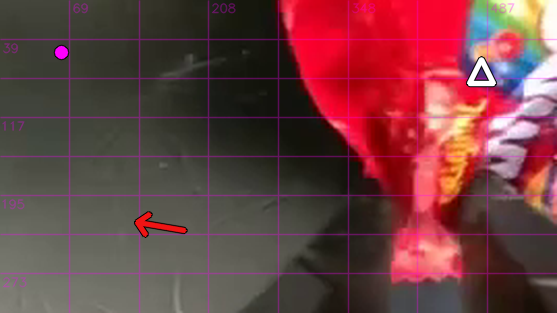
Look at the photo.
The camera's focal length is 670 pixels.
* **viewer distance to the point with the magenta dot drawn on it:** 10.2 centimeters
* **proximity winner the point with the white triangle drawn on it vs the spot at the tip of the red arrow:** The point with the white triangle drawn on it
